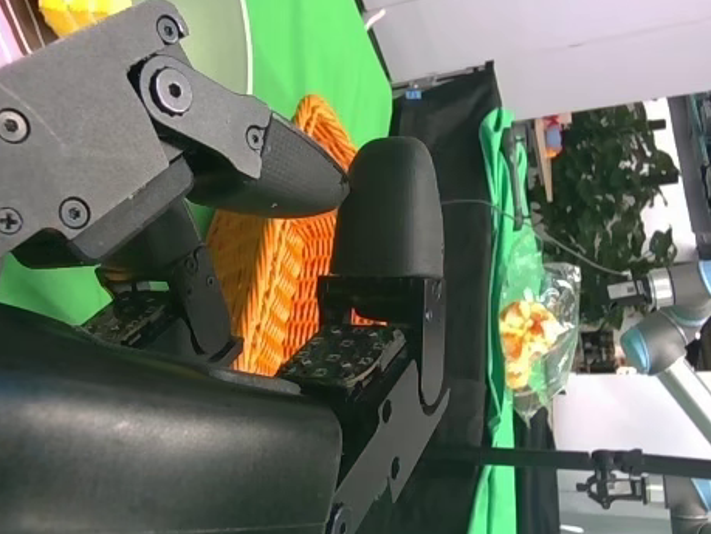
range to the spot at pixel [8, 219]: 9 cm
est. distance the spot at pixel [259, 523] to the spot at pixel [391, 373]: 6 cm
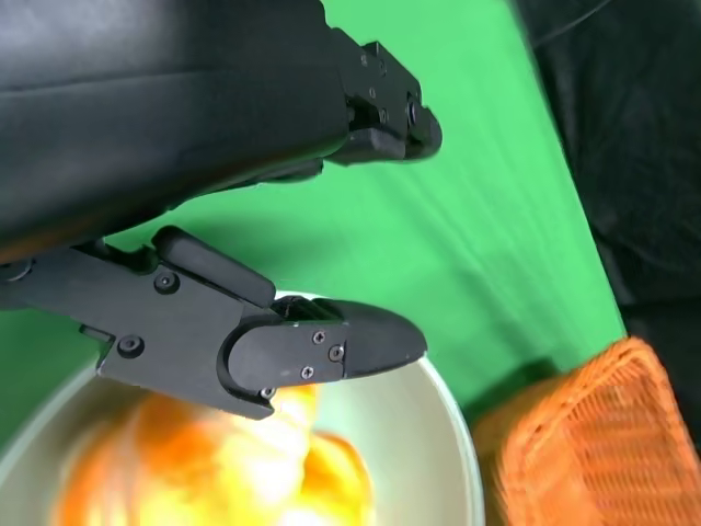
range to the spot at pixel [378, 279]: 32 cm
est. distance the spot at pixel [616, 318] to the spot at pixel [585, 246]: 9 cm
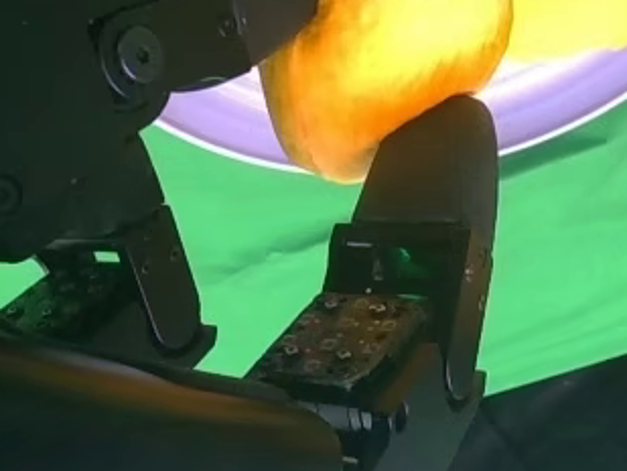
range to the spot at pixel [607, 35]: 19 cm
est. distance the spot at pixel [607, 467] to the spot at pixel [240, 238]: 58 cm
